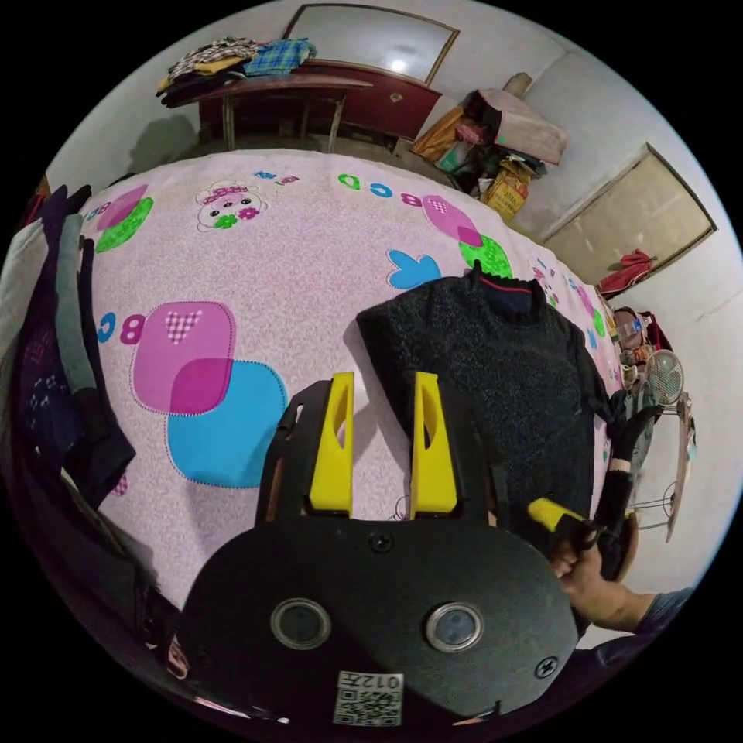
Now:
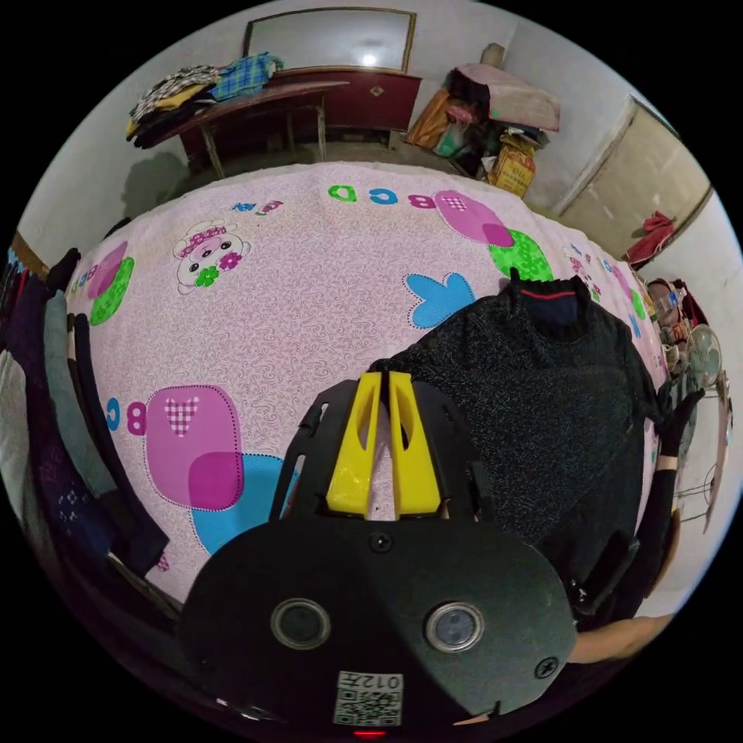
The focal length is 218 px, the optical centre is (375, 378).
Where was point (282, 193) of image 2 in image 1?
[299, 171]
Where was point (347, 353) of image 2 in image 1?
[336, 294]
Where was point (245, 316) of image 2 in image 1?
[256, 254]
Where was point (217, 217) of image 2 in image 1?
[240, 179]
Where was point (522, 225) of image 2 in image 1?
[493, 234]
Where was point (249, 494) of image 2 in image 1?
[231, 397]
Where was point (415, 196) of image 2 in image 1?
[406, 195]
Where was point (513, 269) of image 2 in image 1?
[476, 262]
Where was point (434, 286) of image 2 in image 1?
[410, 261]
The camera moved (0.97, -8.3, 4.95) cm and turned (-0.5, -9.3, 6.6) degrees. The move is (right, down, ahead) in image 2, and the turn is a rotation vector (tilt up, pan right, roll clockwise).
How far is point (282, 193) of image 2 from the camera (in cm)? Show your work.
Same point in image 1: (299, 171)
Lens distortion: too large to triangulate
Depth by eye ≈ 26.9 cm
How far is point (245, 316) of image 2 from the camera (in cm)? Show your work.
Same point in image 1: (256, 254)
Lens distortion: too large to triangulate
Depth by eye ≈ 22.2 cm
